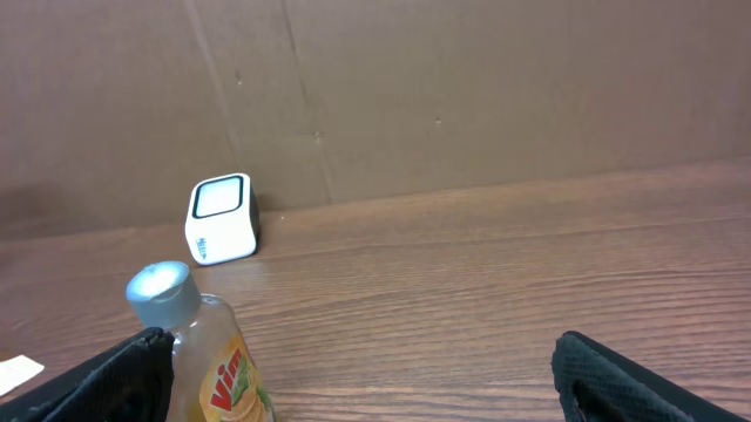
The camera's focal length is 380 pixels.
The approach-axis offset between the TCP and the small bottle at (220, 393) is 3 inches.
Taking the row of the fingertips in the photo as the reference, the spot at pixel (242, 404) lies below it.
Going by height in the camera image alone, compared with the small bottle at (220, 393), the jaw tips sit higher.
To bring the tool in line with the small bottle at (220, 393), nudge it left.
